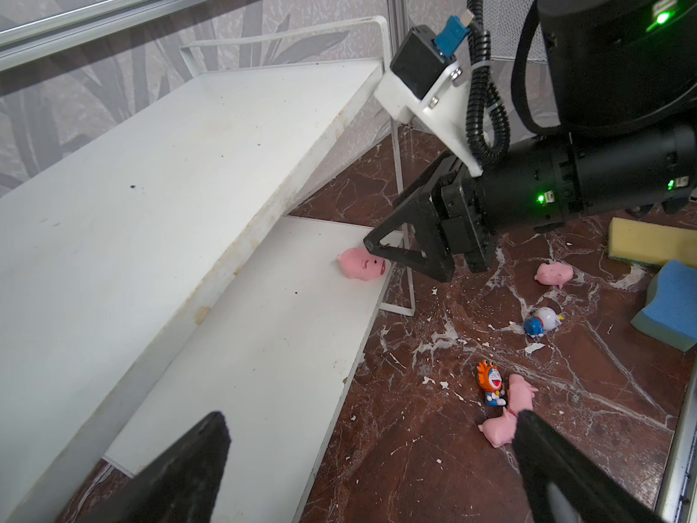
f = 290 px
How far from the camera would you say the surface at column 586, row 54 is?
roughly 0.115 metres

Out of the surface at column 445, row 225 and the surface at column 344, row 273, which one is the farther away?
the surface at column 344, row 273

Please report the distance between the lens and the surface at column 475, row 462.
roughly 0.325 metres

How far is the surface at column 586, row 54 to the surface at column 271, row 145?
roughly 0.154 metres

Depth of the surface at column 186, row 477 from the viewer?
roughly 0.079 metres

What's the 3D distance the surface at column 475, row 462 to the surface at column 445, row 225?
roughly 0.282 metres

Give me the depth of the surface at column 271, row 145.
roughly 0.169 metres

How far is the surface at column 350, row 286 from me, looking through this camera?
roughly 0.315 metres

